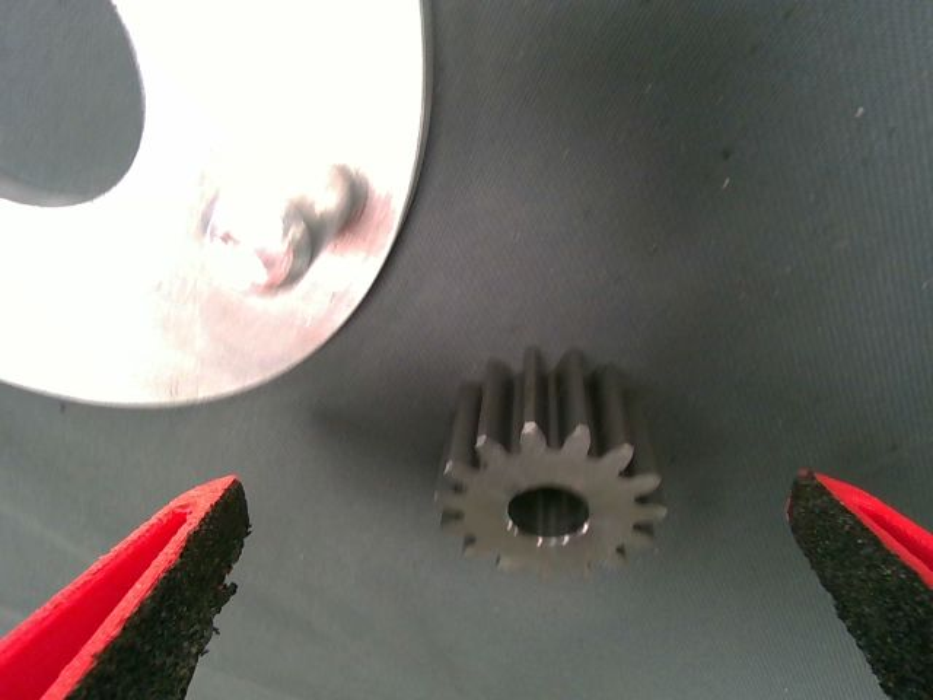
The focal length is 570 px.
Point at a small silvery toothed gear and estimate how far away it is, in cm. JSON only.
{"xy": [548, 480], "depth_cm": 9.9}
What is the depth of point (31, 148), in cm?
9.8
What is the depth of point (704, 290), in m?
0.103
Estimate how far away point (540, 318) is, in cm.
11.0
